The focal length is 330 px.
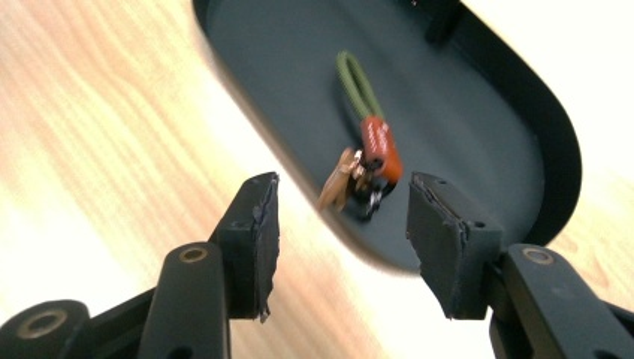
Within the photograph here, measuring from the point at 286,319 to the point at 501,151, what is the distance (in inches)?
6.96

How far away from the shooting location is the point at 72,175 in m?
0.215

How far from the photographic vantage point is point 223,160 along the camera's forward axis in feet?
0.713

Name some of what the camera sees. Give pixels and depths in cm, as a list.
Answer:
- keychain [364, 153]: 19.6 cm

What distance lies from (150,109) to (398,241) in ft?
0.627

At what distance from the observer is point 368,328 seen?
19.0cm

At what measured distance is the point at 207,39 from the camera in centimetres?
23.9

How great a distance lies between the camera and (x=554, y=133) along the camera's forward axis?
0.205m

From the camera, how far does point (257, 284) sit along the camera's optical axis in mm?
75

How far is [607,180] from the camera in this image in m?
0.214

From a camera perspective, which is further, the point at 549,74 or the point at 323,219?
the point at 549,74

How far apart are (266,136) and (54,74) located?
16.5 centimetres

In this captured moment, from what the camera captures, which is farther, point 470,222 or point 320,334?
point 320,334

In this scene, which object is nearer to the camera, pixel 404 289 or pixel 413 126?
pixel 404 289

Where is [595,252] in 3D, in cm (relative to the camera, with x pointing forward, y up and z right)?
(20.2, -4.6, 17.5)

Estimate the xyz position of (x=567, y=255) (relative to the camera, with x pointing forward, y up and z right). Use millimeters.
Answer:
(201, -47, 157)

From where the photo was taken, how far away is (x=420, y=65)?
0.236 m
